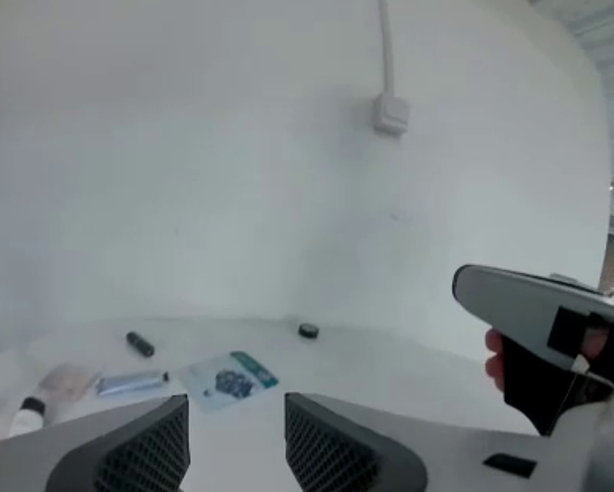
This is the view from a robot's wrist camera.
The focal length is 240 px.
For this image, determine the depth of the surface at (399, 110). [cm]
roughly 58.7 centimeters
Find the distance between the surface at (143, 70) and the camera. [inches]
roughly 17.6 inches
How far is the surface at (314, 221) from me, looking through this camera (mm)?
roughly 608 millimeters
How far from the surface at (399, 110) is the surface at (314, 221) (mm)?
roughly 356 millimeters
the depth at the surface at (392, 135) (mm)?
roughly 634 millimeters
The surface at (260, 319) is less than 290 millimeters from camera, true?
nope
